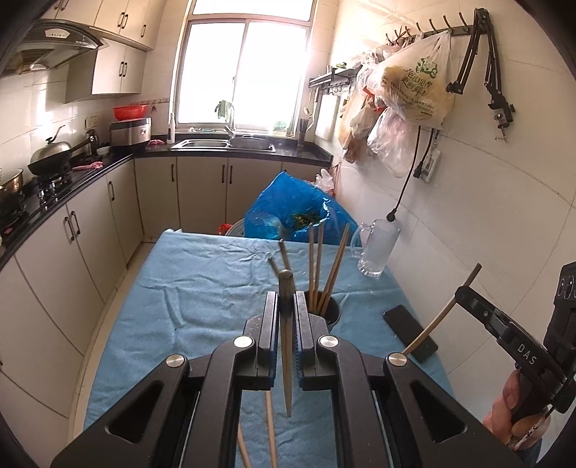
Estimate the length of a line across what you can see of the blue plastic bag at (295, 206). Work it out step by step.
Real size ≈ 38.2 cm
Edge pixels: (253, 203), (346, 211)
Size in the image = √((346 − 253)² + (211 − 203)²) = 93 px
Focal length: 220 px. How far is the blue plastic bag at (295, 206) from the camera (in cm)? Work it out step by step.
Depth = focal length × real size ÷ size in the image = 220 × 38.2 ÷ 93 = 90.4 cm
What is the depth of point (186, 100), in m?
1.59
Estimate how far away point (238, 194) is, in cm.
150.8
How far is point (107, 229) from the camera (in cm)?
101.7
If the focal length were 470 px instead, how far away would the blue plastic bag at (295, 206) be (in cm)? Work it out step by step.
Depth = focal length × real size ÷ size in the image = 470 × 38.2 ÷ 93 = 193.1 cm
